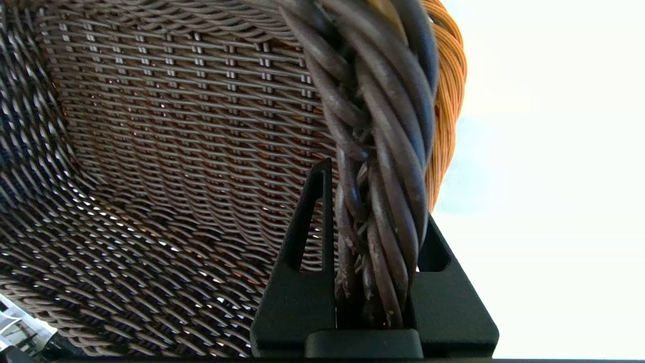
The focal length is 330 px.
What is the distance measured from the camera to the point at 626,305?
267 mm

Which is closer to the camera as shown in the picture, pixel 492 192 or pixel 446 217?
pixel 492 192

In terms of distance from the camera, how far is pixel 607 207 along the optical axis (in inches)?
9.51

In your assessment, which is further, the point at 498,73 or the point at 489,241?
the point at 489,241

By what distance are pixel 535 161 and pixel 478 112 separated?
58 millimetres

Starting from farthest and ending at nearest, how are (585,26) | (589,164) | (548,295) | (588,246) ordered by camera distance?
(548,295)
(588,246)
(589,164)
(585,26)

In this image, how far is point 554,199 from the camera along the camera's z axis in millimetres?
255

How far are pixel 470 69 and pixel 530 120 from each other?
0.06m

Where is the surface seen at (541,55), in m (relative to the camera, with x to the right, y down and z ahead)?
(0.149, -0.087, 0.219)

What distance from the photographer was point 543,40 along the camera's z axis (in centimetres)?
21.5

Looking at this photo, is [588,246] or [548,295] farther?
[548,295]

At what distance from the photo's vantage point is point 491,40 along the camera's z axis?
0.23 m

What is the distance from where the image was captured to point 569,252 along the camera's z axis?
0.878 ft

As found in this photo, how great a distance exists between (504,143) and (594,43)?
0.266 ft

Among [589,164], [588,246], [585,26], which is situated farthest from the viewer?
[588,246]

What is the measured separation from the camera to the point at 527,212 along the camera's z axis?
0.881 feet

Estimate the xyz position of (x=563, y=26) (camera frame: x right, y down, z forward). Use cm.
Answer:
(15.5, -10.1, 20.8)

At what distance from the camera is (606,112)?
218mm

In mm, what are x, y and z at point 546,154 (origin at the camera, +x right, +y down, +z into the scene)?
(169, -22, 244)

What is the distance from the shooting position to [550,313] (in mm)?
298

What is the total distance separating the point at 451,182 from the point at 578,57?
0.404ft

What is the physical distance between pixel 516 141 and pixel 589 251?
11.0 centimetres

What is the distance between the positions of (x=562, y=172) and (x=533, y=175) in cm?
1.8
